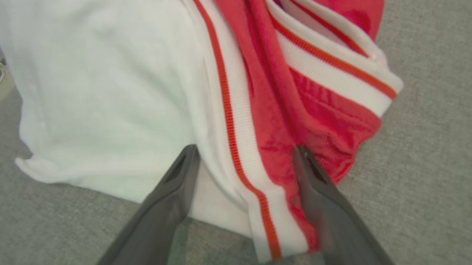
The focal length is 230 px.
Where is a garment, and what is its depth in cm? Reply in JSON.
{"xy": [163, 63], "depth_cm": 9.9}
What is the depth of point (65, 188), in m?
0.111
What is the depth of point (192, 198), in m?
0.100
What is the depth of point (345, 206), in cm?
7.4
